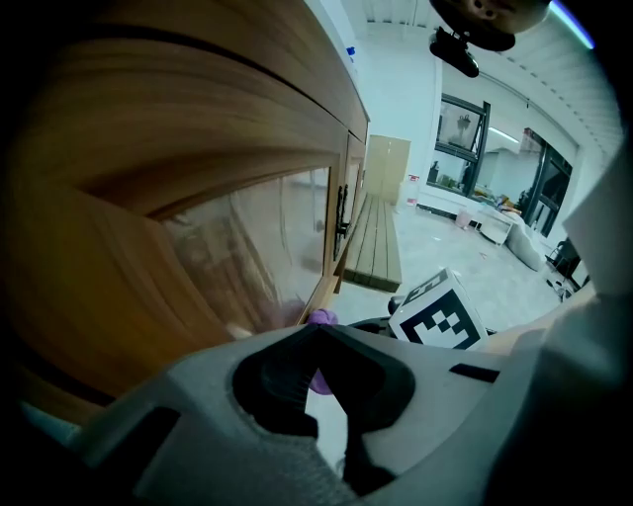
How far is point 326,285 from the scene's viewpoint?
0.929 feet

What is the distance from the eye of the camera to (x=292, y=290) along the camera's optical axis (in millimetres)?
149

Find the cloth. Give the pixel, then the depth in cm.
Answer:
(320,317), 20.3 cm

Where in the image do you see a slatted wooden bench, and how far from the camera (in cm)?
[376, 237], 108.0 cm

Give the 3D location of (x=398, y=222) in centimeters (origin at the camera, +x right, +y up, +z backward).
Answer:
(92.3, 30.2, -152.4)

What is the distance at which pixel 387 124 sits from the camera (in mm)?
1646

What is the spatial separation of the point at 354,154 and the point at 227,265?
0.286m

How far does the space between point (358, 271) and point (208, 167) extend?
794mm

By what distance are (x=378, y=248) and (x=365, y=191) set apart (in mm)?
1505

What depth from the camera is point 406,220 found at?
1.594 meters

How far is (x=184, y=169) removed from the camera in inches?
1.28

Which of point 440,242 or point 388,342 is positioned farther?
point 440,242

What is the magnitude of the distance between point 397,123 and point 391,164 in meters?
0.641

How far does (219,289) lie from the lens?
0.204 feet

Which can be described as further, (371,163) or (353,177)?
(371,163)

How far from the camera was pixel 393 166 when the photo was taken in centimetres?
186.6

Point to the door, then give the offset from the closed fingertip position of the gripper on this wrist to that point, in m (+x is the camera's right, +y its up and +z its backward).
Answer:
[198,227], offset (-0.051, 0.062, 0.063)

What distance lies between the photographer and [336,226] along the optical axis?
233mm

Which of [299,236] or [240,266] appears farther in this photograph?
[299,236]

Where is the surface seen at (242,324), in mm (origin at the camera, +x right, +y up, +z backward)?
(-46, -47, -83)
